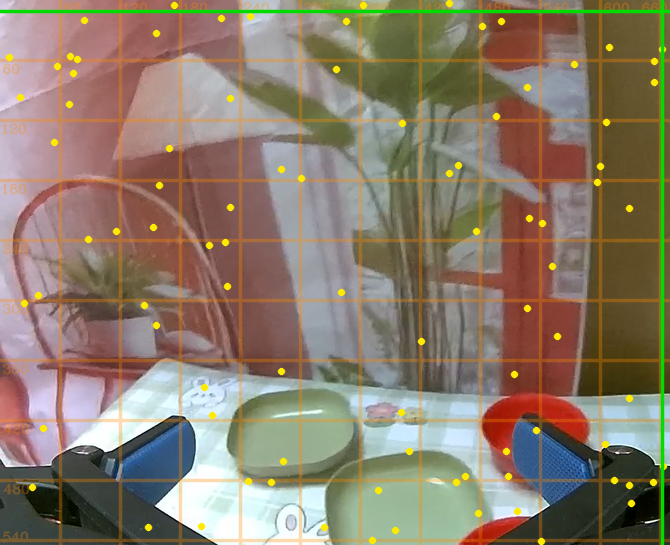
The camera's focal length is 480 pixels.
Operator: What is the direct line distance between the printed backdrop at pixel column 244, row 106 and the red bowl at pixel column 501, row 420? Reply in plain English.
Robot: The distance is about 479 millimeters.
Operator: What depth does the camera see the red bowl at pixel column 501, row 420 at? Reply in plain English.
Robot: Looks like 508 millimeters.
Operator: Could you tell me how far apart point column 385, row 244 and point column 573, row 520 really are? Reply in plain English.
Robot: About 566 millimeters, straight-line.
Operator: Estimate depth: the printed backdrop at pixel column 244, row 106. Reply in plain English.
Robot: It's 579 millimeters away.
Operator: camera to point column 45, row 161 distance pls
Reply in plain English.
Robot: Around 662 millimeters.
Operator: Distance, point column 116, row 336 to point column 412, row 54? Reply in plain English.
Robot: Best guess: 661 millimeters.
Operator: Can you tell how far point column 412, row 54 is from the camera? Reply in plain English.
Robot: That's 515 millimeters.
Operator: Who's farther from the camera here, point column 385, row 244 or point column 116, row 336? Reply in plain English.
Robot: Point column 116, row 336 lies farther out.
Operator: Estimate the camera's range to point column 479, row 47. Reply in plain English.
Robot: About 493 millimeters from the camera.
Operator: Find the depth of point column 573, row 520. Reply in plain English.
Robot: Roughly 61 millimeters.
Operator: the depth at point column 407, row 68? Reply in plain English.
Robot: It's roughly 523 millimeters from the lens.
